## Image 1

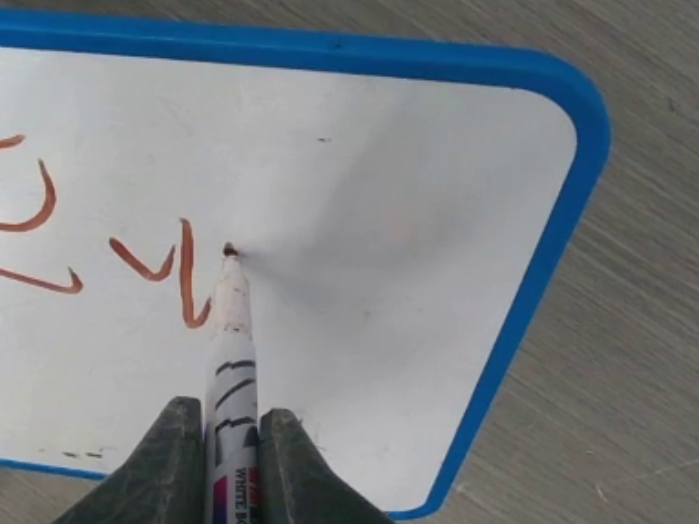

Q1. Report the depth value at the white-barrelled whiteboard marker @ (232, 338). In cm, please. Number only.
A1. 15.0

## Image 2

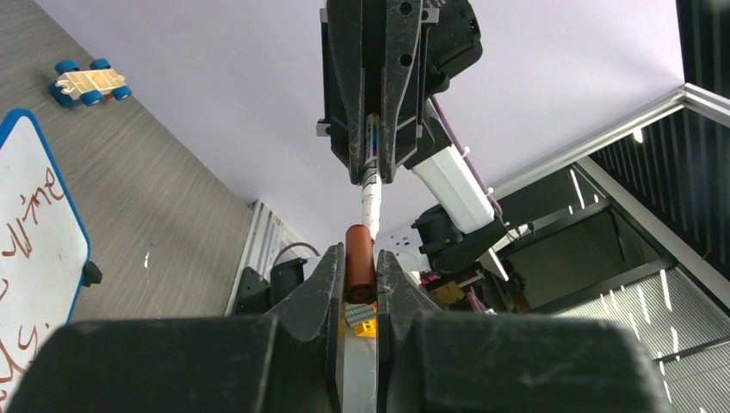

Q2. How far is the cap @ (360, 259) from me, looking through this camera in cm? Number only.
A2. 13.9

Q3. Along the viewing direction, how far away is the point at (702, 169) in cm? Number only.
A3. 307.7

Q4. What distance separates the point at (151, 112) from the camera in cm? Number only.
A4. 73.0

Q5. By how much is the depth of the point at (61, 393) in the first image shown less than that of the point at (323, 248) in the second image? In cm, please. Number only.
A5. 74.8

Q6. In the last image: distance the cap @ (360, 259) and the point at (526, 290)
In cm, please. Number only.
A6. 495.8

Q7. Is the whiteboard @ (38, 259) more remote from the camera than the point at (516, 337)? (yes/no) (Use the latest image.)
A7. yes

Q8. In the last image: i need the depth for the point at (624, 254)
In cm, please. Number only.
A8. 438.8

